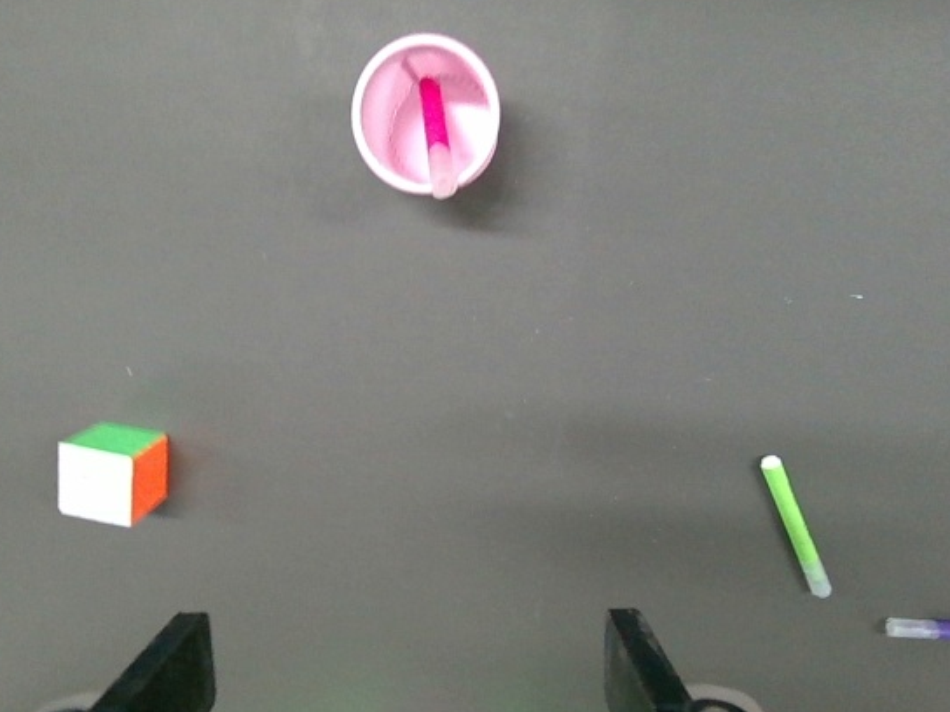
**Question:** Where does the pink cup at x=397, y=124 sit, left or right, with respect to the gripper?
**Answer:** Left

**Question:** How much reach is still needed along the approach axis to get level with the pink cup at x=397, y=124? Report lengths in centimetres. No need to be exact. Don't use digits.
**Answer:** Thirty-five centimetres

